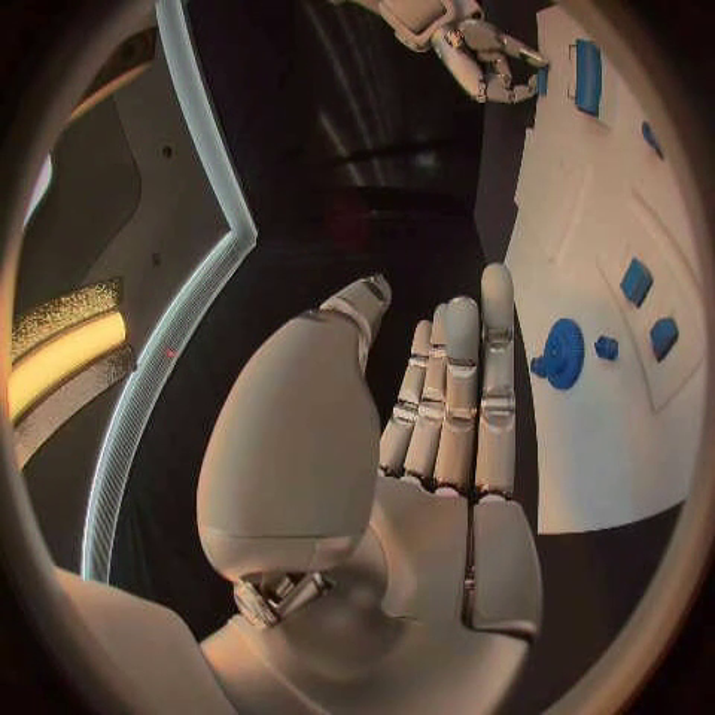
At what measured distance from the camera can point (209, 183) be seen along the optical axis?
984 mm

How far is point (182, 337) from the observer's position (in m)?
1.028

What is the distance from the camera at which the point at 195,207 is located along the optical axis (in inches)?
38.16

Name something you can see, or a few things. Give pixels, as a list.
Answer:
- gear (560, 353)

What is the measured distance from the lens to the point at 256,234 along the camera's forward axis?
1.448 m

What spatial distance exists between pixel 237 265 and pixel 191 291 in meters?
0.394

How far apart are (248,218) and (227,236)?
21.8 cm

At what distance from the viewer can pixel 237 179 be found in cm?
115.0

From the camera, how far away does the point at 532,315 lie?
0.733 ft

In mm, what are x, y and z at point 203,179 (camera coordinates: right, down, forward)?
(-1097, -1010, 932)

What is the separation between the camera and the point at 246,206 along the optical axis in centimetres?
129.0

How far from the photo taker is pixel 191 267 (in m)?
1.089

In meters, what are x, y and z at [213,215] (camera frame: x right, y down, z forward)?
(-1.082, -0.854, 1.110)
